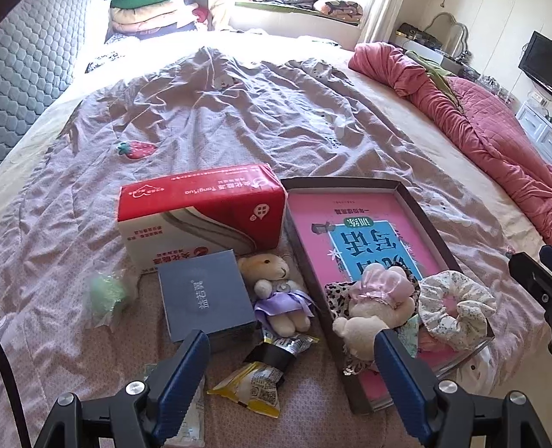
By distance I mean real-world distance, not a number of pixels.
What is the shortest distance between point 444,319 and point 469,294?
47 mm

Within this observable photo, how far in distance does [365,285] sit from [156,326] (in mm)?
216

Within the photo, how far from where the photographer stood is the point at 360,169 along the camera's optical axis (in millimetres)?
452

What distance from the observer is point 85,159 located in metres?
0.394

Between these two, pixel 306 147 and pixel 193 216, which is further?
pixel 306 147

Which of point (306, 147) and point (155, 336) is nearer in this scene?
point (155, 336)

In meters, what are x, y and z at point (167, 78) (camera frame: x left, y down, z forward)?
(0.271, -0.370, 0.552)

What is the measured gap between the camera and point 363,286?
0.788 feet

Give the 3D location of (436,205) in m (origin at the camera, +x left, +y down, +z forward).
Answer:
(-0.314, -0.047, 0.458)

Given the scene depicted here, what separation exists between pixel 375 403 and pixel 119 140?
56.3 centimetres

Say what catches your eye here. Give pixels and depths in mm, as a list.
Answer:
- bed (227,103): 558 mm
- shallow tray (422,215): 385 mm
- purple dress (277,293): 252 mm
- pink dress (385,284): 233 mm
- red tissue box (201,215): 258 mm
- dark box (206,295): 213 mm

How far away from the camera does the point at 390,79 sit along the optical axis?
94.7 cm

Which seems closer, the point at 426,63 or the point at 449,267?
the point at 449,267

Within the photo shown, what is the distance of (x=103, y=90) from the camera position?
50.8 cm

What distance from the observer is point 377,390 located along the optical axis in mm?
213

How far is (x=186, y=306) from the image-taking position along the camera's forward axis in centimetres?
20.4

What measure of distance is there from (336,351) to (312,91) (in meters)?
0.686

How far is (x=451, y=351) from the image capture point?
0.823 feet
